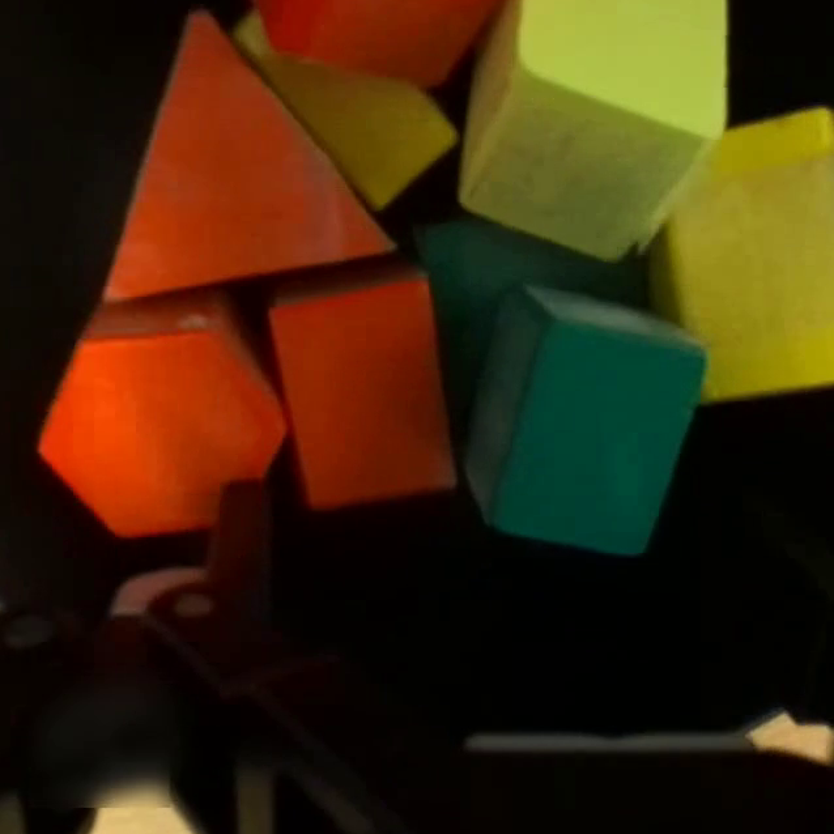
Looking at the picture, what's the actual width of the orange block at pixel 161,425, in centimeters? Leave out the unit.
3.9
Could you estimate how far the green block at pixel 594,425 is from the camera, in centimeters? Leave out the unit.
13.3
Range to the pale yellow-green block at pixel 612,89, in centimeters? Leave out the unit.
12.1
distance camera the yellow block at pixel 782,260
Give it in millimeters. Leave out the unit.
140
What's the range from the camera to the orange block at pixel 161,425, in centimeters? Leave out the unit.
15.1
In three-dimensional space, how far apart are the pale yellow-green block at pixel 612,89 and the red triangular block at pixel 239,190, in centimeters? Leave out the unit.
5.6
